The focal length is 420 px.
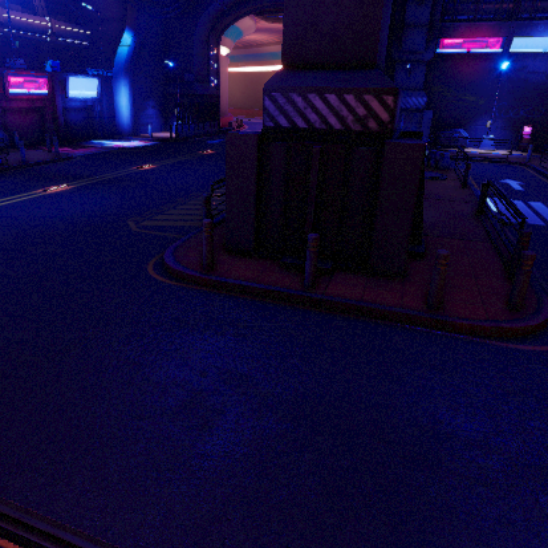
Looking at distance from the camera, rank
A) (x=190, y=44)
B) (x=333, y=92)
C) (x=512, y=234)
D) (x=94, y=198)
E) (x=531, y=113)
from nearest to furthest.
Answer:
1. (x=333, y=92)
2. (x=512, y=234)
3. (x=94, y=198)
4. (x=531, y=113)
5. (x=190, y=44)

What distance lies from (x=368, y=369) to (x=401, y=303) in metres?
2.05

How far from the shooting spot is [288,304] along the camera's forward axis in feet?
26.3

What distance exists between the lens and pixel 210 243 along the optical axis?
337 inches

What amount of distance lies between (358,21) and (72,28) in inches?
1468

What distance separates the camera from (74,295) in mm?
7915

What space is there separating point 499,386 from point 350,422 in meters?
2.33

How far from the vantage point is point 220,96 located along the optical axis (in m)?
45.7

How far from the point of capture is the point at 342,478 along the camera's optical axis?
14.7ft

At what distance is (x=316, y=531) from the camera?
3.94 meters

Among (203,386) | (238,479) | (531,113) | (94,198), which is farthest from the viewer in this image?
(531,113)

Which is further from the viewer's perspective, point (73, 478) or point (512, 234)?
point (512, 234)

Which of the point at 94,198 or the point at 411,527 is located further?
the point at 94,198

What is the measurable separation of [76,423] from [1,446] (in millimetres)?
757

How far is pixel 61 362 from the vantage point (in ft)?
19.6

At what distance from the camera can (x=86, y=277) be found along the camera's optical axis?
8.65 meters

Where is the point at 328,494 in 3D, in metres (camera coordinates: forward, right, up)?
(4.30, 0.52, -2.15)

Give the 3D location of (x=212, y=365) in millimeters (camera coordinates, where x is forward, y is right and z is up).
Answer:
(6121, -896, -1302)

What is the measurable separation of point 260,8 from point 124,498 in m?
43.7

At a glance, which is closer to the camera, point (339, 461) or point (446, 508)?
point (446, 508)

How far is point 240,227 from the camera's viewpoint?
9.61 metres

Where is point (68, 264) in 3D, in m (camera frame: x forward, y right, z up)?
(9.26, -4.62, 0.22)

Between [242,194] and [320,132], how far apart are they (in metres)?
2.12
